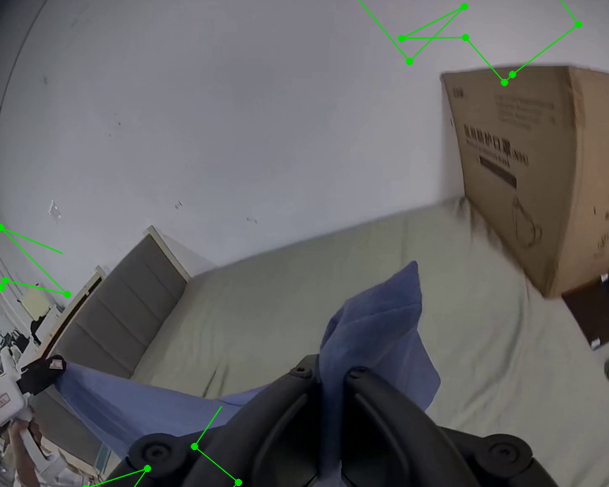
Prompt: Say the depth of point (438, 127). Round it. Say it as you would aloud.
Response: Seventy-three centimetres.

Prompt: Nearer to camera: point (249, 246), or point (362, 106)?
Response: Point (362, 106).

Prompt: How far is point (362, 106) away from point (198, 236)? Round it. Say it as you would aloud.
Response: Ninety-six centimetres.

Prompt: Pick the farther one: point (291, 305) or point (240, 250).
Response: Point (240, 250).

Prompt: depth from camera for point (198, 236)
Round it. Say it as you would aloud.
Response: One hundred sixteen centimetres.

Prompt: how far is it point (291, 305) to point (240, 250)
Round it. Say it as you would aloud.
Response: Fifty-four centimetres.

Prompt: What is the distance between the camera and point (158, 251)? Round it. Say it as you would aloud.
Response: One hundred sixteen centimetres.

